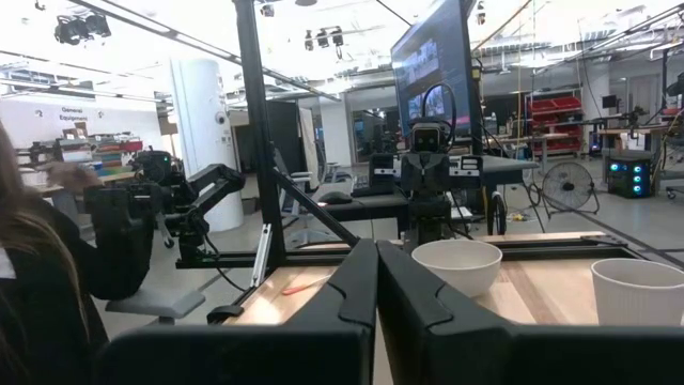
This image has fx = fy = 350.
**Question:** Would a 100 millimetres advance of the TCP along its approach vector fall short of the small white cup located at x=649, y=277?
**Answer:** Yes.

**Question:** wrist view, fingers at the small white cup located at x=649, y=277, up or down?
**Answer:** Down.

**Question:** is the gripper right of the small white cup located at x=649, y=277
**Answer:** No.

